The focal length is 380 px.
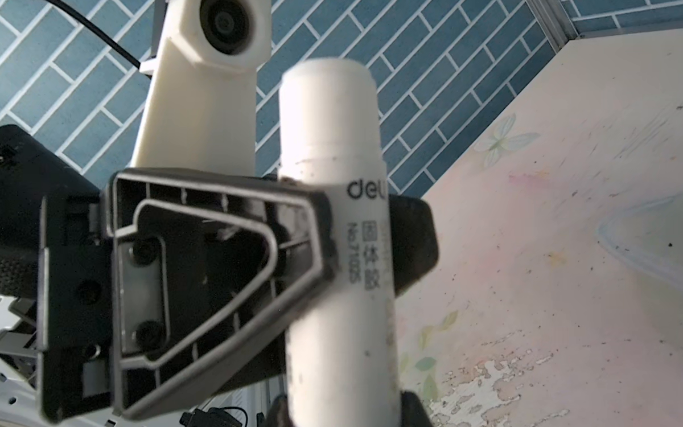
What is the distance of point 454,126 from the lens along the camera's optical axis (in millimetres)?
721

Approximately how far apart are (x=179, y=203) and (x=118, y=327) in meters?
0.038

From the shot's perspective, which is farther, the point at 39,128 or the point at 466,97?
the point at 466,97

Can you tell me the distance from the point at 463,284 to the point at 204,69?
41.6cm

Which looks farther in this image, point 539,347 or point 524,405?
point 539,347

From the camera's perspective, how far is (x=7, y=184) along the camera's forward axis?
0.163 meters

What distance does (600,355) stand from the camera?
1.062 feet

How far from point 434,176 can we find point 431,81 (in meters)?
0.167

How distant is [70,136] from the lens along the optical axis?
1.898ft

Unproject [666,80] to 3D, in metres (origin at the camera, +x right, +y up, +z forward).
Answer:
(0.388, 0.150, 0.453)

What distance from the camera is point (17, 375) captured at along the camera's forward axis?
0.834 feet

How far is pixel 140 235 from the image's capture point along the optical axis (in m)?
0.109

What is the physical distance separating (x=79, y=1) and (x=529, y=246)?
2.198 feet

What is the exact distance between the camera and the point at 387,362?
0.079 metres

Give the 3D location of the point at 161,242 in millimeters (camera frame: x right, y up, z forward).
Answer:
(-52, -8, 112)

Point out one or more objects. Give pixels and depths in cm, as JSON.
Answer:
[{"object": "white glue stick", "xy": [336, 166], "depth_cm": 8.1}]

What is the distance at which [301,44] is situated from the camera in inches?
24.26
